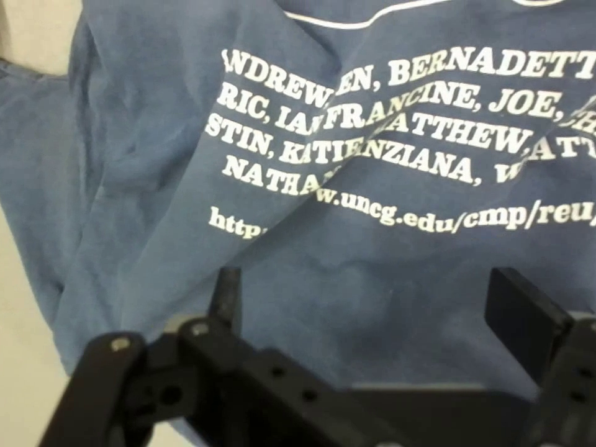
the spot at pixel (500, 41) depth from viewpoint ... 18 cm
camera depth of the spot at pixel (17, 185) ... 31 cm
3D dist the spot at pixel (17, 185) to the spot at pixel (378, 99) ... 26 cm
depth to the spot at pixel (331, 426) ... 8 cm
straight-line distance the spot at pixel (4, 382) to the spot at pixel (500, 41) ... 47 cm
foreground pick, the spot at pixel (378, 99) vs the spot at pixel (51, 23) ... the spot at pixel (378, 99)
